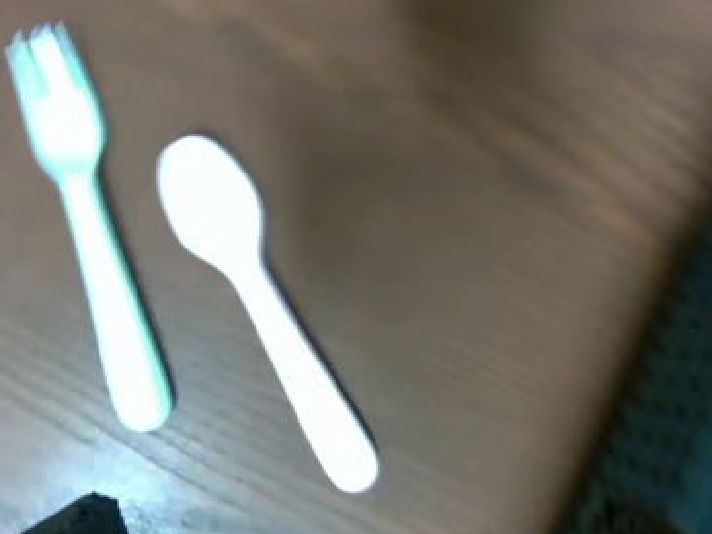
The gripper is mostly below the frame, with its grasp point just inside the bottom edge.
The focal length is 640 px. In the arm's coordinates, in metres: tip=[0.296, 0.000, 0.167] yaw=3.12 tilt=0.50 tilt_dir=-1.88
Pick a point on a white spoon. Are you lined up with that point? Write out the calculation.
White spoon: at (211, 199)
Going straight down, the gripper lands at: (282, 394)
Offset right in the image ≈ -0.030 m
Offset up in the image ≈ 0.081 m
Image right, in the arm's axes = (cos(yaw), sin(yaw)) = (cos(3.12), sin(3.12)) = (-1.000, 0.022)
Image up, in the arm's axes = (-sin(yaw), cos(yaw)) = (-0.022, -1.000)
Move = offset right · image right + offset up · image up = -0.030 · (-1.000, 0.022) + 0.081 · (-0.022, -1.000) = (0.028, -0.082) m
New position = tip + move = (0.296, 0.000) + (0.028, -0.082) = (0.324, -0.082) m
Distance to move = √(0.028² + (-0.082)²) = 0.087 m
Lined up (within 0.02 m)? 0.087 ≥ 0.02, so no
